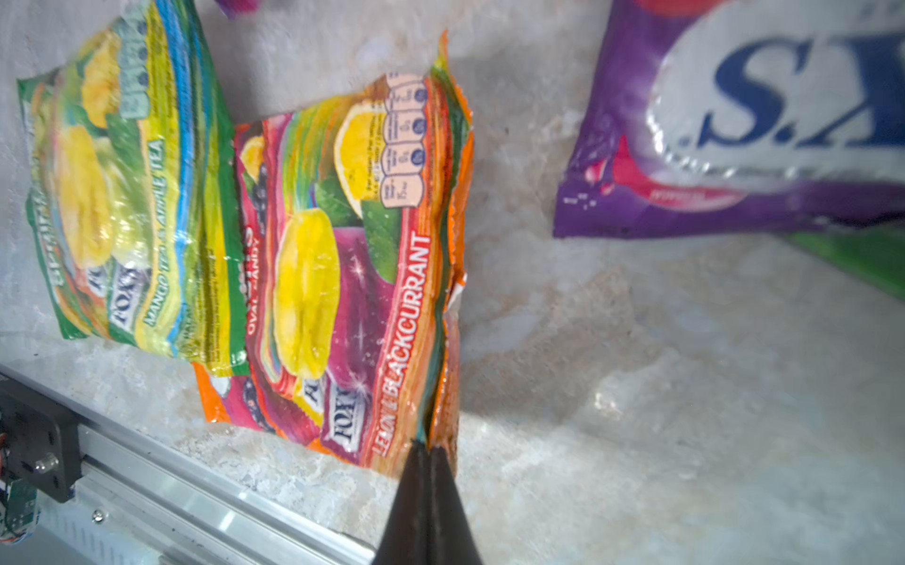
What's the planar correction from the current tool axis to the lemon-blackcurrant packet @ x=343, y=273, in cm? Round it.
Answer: 2 cm left; 5 cm up
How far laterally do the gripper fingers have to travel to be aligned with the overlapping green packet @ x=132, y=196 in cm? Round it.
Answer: 11 cm left
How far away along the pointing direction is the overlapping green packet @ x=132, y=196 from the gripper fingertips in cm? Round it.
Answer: 6 cm
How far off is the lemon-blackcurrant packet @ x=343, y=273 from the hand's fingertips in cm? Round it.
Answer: 6 cm
